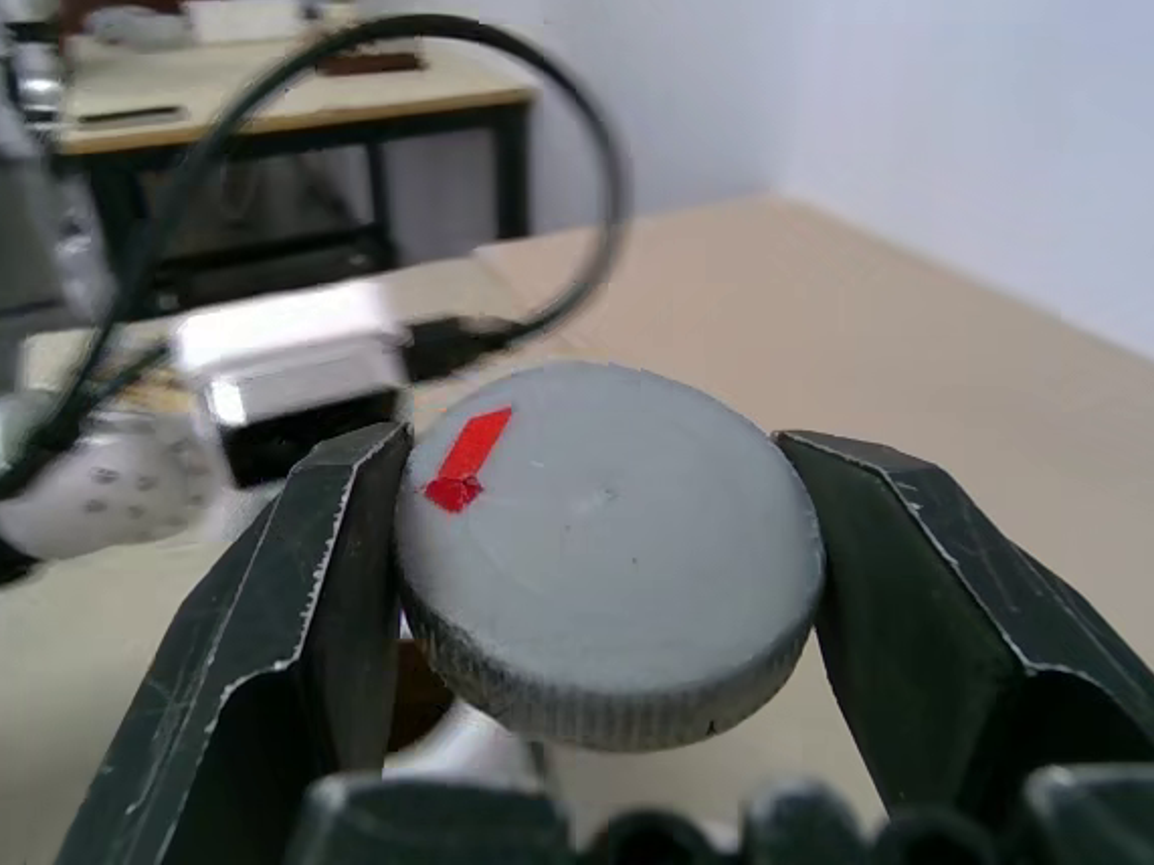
1. What gripper opening do I need for the lid at (607,579), in centimeters?
My estimate is 4.4 cm.
2. Estimate the distance between the camera and the lid at (607,579). (in centimeters)
It's roughly 7.9 cm from the lens.
